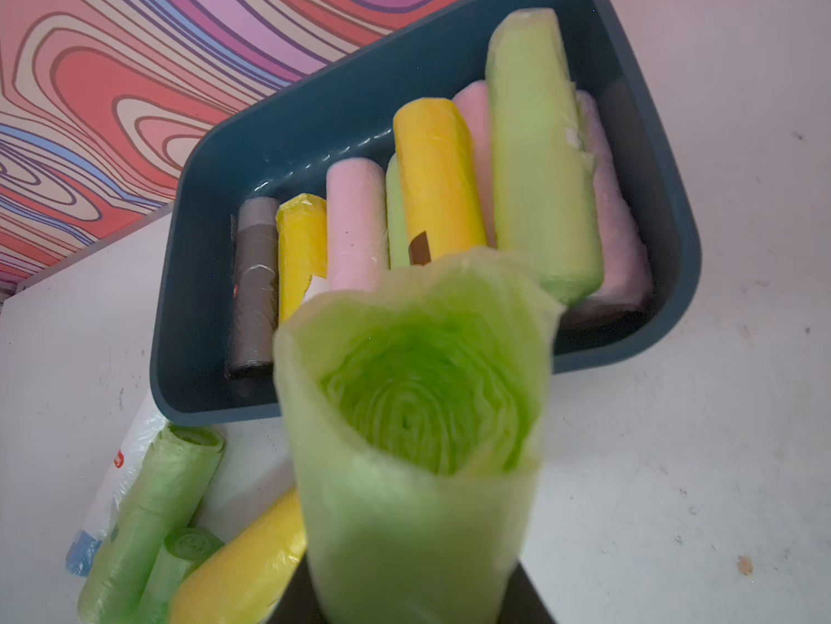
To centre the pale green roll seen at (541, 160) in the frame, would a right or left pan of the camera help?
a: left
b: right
b
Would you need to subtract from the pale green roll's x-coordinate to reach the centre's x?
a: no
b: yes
b
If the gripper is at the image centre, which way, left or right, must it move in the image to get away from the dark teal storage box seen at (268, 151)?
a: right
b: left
a
